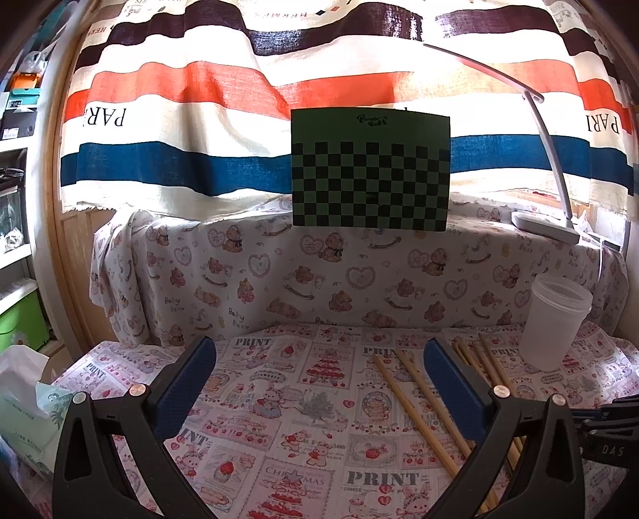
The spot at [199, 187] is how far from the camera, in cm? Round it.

31 cm

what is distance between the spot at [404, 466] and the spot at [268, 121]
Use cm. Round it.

40 cm

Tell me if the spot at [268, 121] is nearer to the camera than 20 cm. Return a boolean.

False

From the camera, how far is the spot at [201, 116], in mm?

258 mm

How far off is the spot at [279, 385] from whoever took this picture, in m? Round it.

0.23 m

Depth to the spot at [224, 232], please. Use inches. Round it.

12 in

